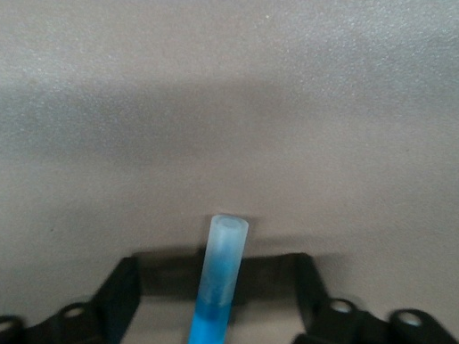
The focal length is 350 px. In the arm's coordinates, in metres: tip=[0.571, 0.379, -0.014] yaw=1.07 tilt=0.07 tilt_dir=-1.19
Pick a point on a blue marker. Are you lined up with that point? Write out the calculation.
Blue marker: pixel (229, 230)
Going straight down, the gripper lands at: (217, 268)
Error right in the picture ~ 0.007 m
Error up in the picture ~ 0.028 m
Picture right, in the arm's axes = (cos(yaw), sin(yaw)) = (cos(1.07), sin(1.07)) = (0.480, 0.877)
Picture up, in the arm's axes = (-sin(yaw), cos(yaw)) = (-0.877, 0.480)
Move = error right * picture right + error up * picture up = 0.007 * (0.480, 0.877) + 0.028 * (-0.877, 0.480) = (-0.021, 0.020) m
New position = tip + move = (0.571, 0.379) + (-0.021, 0.020) = (0.550, 0.399) m
Distance to move = sqrt((-0.021)**2 + 0.020**2) = 0.029 m
Lined up (within 0.02 m)? 0.029 >= 0.02, so no
